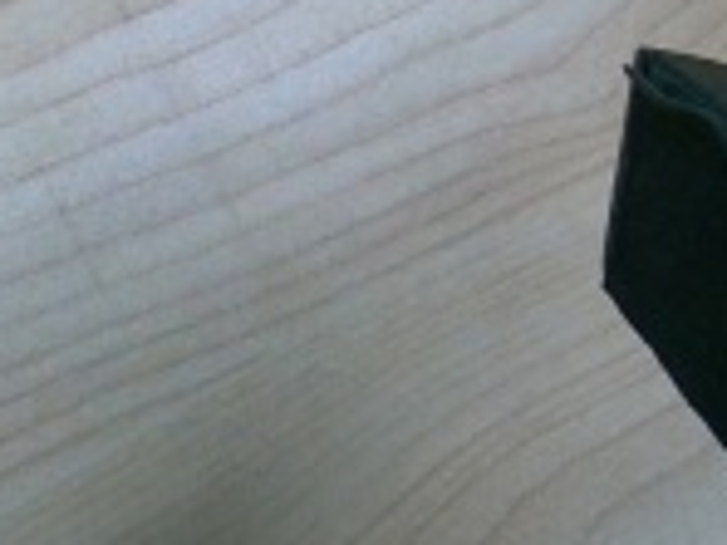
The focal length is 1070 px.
[request] For this image, determine the depth of pixel (341, 346).
[reply] 147mm.
[request] Give me the depth of pixel (596, 542).
[reply] 143mm.
[request] Depth to pixel (616, 390), please.
[reply] 150mm.
[request] Estimate how far from the lens pixel (370, 375) is.
[reply] 146mm.
[request] Quick one: depth of pixel (375, 252)?
[reply] 152mm.
[request] Pixel (22, 31) — depth?
[reply] 156mm.
[request] What's the z-distance of pixel (139, 46) from the camera?
[reply] 158mm.
